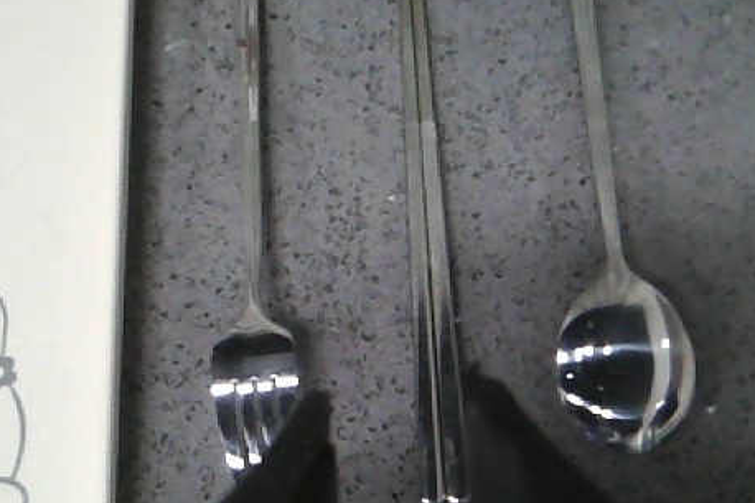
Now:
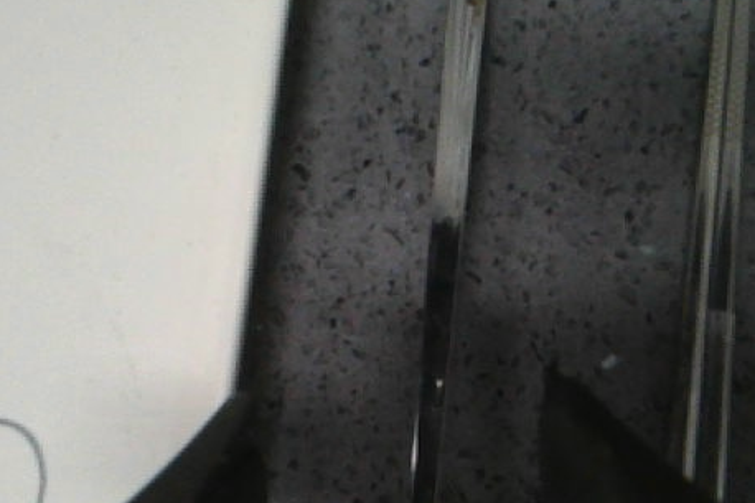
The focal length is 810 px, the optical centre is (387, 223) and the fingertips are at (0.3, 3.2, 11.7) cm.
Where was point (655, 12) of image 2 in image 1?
out of view
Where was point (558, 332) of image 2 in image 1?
[334, 161]
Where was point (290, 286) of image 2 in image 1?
[159, 171]
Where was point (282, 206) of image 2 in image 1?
[148, 126]
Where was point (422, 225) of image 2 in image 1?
[239, 118]
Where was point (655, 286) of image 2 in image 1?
[389, 122]
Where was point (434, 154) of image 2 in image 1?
[241, 76]
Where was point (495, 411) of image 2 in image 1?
[300, 215]
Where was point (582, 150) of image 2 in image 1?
[333, 56]
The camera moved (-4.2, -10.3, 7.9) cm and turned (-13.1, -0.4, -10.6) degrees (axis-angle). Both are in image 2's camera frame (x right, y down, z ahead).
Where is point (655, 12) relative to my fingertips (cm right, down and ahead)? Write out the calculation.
In image 1: out of view, so can't triangulate
Estimated depth: about 17.7 cm
Right of the camera = (x - centre x) * depth / focal length = (655 - 387) * 17.7 / 810 = 5.9 cm
Down from the camera = (y - centre y) * depth / focal length = (12 - 223) * 17.7 / 810 = -4.6 cm
From the fingertips = (right, down, depth) - fingertips = (5.9, -4.6, 17.7) - (0.3, 3.2, 11.7) = (5.6, -7.8, 6.0) cm
Between the fingers? no
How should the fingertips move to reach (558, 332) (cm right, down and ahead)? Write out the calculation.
In image 1: (334, 161)
Lens distortion: small
With the camera's turn undone = (334, 161) rotated by (13.1, 0.4, 10.6) degrees = (368, -40)
Shift in y = -40 - 332 = -372 px
Pixels from centre = -40 - 223 = -263 px
Depth = (focal length * move down - pixels from centre * move ahead) / shift = (810 * (-10.3) - (-263) * 7.9) / (-372) = (-8343 - (-2077.7)) / (-372) = -6265.3 / (-372) = 16.8 cm
Right of the camera = (x - centre x) * depth / focal length = (558 - 387) * 16.8 / 810 = 3.5 cm
Down from the camera = (y - centre y) * depth / focal length = (332 - 223) * 16.8 / 810 = 2.3 cm
From the fingertips = (right, down, depth) - fingertips = (3.5, 2.3, 16.8) - (0.3, 3.2, 11.7) = (3.2, -0.9, 5.1) cm
Between the fingers? no
